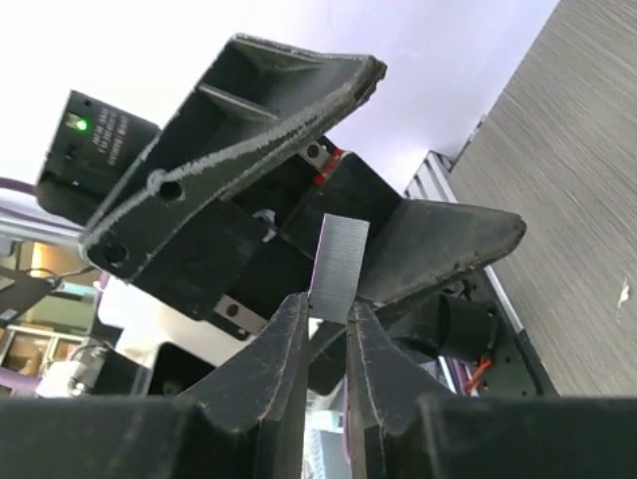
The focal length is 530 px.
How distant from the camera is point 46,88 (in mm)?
660

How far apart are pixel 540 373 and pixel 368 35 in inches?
17.22

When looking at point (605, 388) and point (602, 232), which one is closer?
point (605, 388)

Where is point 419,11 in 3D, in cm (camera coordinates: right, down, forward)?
(12.3, -27.6, 63.3)

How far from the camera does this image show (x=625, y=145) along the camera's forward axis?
1.435 ft

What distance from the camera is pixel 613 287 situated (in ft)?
1.36

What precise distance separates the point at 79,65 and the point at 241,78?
1.741 ft

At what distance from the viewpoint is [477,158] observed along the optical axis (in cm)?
64.4

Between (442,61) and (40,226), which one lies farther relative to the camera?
(40,226)

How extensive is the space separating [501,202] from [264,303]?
409mm

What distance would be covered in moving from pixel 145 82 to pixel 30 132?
0.567 feet

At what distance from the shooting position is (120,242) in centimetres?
19.3

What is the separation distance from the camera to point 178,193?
18.9 centimetres

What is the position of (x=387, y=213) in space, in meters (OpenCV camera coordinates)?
(0.034, -0.013, 0.254)

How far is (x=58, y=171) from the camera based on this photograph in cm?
25.9

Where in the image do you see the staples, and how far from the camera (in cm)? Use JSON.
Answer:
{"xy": [343, 265], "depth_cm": 15.1}

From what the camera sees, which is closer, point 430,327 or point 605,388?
point 605,388

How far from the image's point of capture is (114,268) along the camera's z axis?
195 mm
